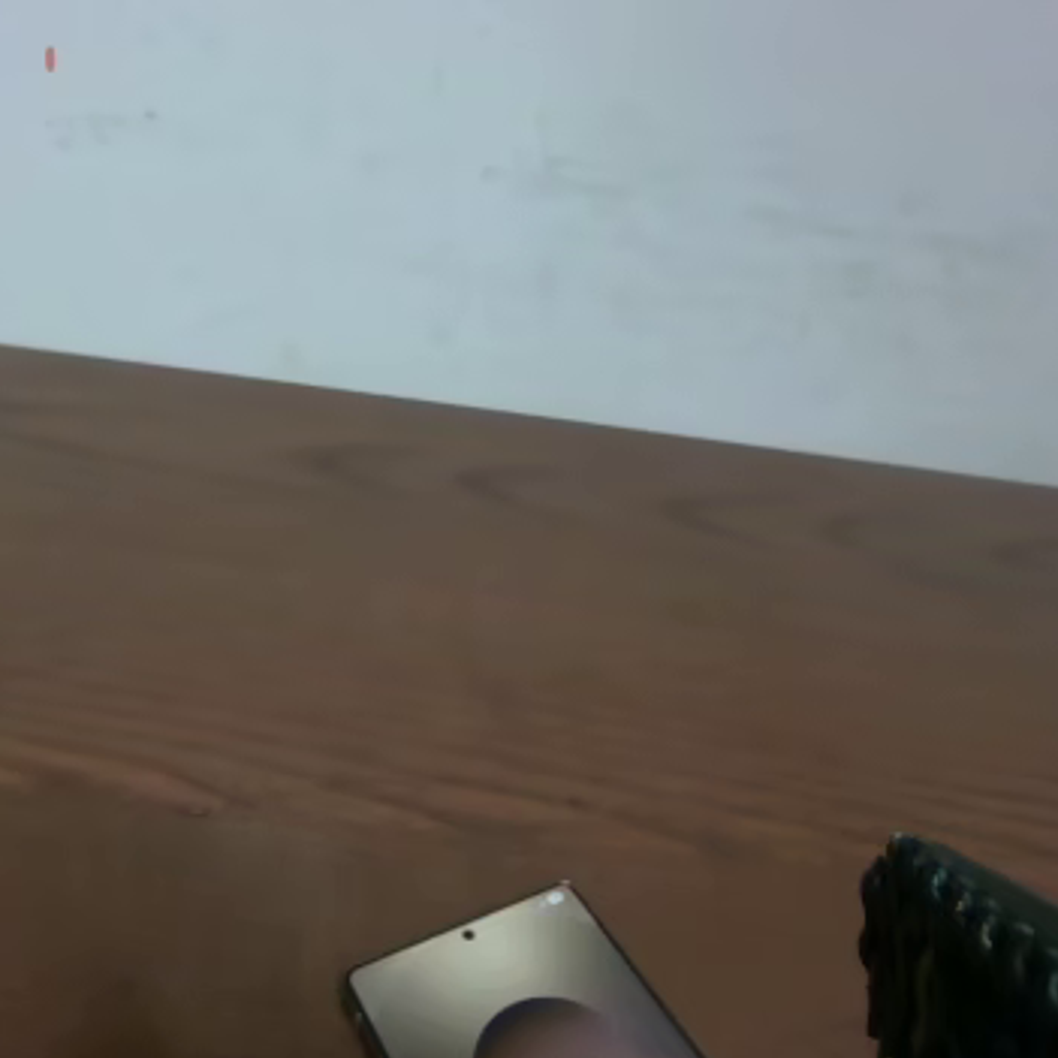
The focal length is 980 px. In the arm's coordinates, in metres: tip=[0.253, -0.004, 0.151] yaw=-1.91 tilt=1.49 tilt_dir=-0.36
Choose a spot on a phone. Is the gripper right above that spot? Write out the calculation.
Phone: at (510, 1005)
Going straight down, the gripper lands: below the image
Gap right in the image ≈ 0.049 m
Gap up in the image ≈ 0.095 m
Image right, in the arm's axes = (cos(yaw), sin(yaw)) = (cos(-1.91), sin(-1.91)) = (-0.333, -0.943)
Image up, in the arm's axes = (-sin(yaw), cos(yaw)) = (0.943, -0.333)
Move = gap right × image right + gap up × image up = 0.049 × (-0.333, -0.943) + 0.095 × (0.943, -0.333) = (0.073, -0.078) m
Target = tip + move = (0.253, -0.004) + (0.073, -0.078) = (0.326, -0.082) m
Distance to move = √(0.073² + (-0.078)²) = 0.107 m
Lined up (within 0.02 m)? 0.107 ≥ 0.02, so no
